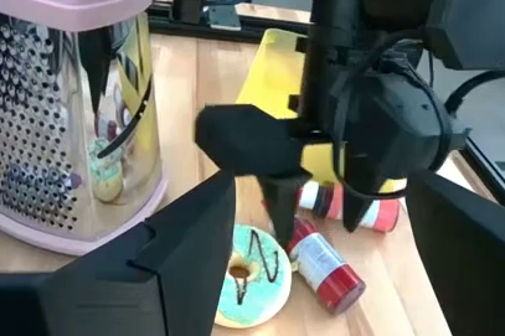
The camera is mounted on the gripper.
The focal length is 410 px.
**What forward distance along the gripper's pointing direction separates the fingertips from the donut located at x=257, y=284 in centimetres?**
approximately 14 centimeters

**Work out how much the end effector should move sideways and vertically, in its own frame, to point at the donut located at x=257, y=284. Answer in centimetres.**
4 centimeters to the left, then 16 centimeters down

